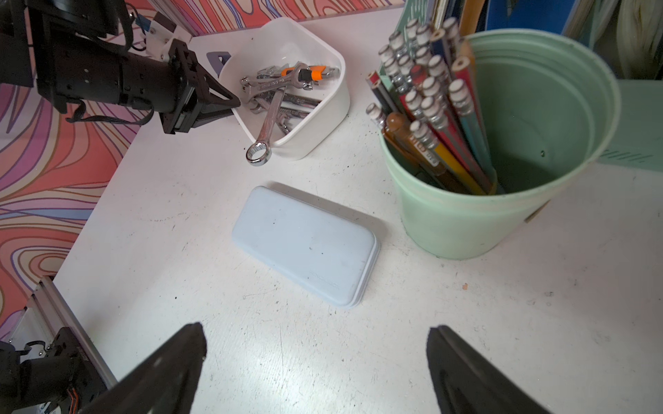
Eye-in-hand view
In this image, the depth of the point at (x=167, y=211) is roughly 46.2cm.
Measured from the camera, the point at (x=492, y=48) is 14.3cm away.
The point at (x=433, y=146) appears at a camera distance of 12.9cm.
